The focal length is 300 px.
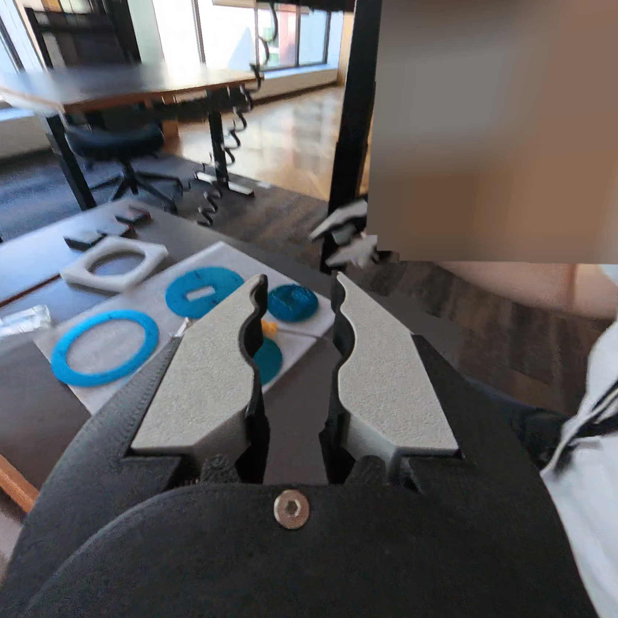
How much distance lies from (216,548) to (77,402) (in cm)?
36.5

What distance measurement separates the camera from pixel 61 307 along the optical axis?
1.352 ft

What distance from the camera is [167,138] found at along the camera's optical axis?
3.076m

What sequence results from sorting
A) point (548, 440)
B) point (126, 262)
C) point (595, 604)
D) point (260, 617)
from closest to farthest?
point (260, 617) < point (595, 604) < point (548, 440) < point (126, 262)

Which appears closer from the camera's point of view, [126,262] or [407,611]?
[407,611]

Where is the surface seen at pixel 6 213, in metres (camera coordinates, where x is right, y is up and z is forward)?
(-1.946, 0.615, 1.825)

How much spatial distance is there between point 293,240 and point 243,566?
1.891 meters

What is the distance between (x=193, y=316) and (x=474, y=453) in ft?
1.307

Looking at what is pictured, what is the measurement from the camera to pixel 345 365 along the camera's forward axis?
0.084 metres

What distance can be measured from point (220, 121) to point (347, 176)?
5.537ft

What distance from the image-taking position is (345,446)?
7.6 cm

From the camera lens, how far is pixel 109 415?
70 millimetres

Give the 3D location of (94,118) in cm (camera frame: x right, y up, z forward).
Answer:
(-90.9, 80.8, 120.3)

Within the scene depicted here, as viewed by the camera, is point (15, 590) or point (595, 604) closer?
point (15, 590)

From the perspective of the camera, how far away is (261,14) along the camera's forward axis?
4291 millimetres

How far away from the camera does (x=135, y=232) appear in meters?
0.558

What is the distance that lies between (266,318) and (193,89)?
1.511 meters

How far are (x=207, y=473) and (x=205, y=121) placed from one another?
451.8 cm

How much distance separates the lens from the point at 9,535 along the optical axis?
0.232 meters

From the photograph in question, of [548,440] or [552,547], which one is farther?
[548,440]

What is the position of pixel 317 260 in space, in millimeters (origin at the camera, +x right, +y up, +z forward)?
(42, 291, 1736)

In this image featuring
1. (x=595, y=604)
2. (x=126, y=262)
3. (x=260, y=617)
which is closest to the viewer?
(x=260, y=617)

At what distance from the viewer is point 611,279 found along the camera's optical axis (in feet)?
1.084
